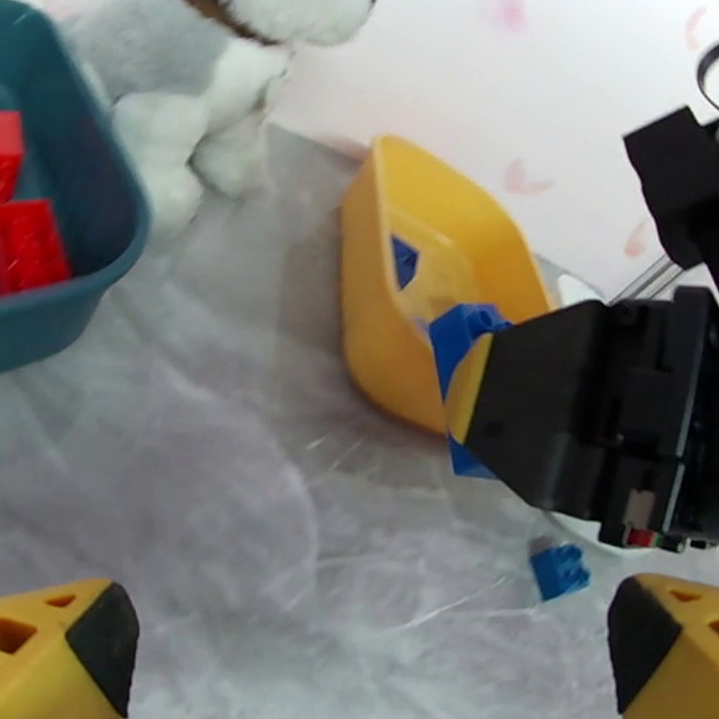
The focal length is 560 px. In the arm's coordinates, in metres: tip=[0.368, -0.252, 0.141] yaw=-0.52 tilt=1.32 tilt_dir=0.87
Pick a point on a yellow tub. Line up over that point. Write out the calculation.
Yellow tub: pixel (474, 258)
Spot straight below the gripper: (167, 679)
Gap right in the picture ≈ 0.191 m
Gap up in the picture ≈ 0.373 m
Picture right, in the arm's axes = (cos(yaw), sin(yaw)) = (cos(-0.52), sin(-0.52)) = (0.868, -0.497)
Picture up, in the arm's axes = (-sin(yaw), cos(yaw)) = (0.497, 0.868)
Move = gap right · picture right + gap up · picture up = 0.191 · (0.868, -0.497) + 0.373 · (0.497, 0.868) = (0.351, 0.229) m
Target = tip + move = (0.368, -0.252) + (0.351, 0.229) = (0.719, -0.023) m
Length of the move = √(0.351² + 0.229²) = 0.419 m
Lined up before the move (within 0.02 m)? 0.419 ≥ 0.02, so no
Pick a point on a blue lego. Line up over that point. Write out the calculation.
Blue lego: pixel (559, 570)
Spot straight below the gripper: (167, 679)
Gap right in the picture ≈ 0.220 m
Gap up in the picture ≈ 0.088 m
Picture right, in the arm's axes = (cos(yaw), sin(yaw)) = (cos(-0.52), sin(-0.52)) = (0.868, -0.497)
Picture up, in the arm's axes = (-sin(yaw), cos(yaw)) = (0.497, 0.868)
Move = gap right · picture right + gap up · picture up = 0.220 · (0.868, -0.497) + 0.088 · (0.497, 0.868) = (0.235, -0.033) m
Target = tip + move = (0.368, -0.252) + (0.235, -0.033) = (0.603, -0.285) m
Length of the move = √(0.235² + (-0.033)²) = 0.237 m
Lined up before the move (within 0.02 m)? 0.237 ≥ 0.02, so no
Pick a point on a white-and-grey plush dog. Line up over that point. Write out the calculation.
White-and-grey plush dog: pixel (185, 56)
Spot straight below the gripper: (167, 679)
Gap right in the picture ≈ -0.094 m (as if seen from straight overhead; perspective puts the point's pixel right of the landing spot)
Gap up in the picture ≈ 0.240 m
Picture right, in the arm's axes = (cos(yaw), sin(yaw)) = (cos(-0.52), sin(-0.52)) = (0.868, -0.497)
Picture up, in the arm's axes = (-sin(yaw), cos(yaw)) = (0.497, 0.868)
Move = gap right · picture right + gap up · picture up = -0.094 · (0.868, -0.497) + 0.240 · (0.497, 0.868) = (0.038, 0.255) m
Target = tip + move = (0.368, -0.252) + (0.038, 0.255) = (0.406, 0.003) m
Length of the move = √(0.038² + 0.255²) = 0.258 m
Lined up before the move (within 0.02 m)? 0.258 ≥ 0.02, so no
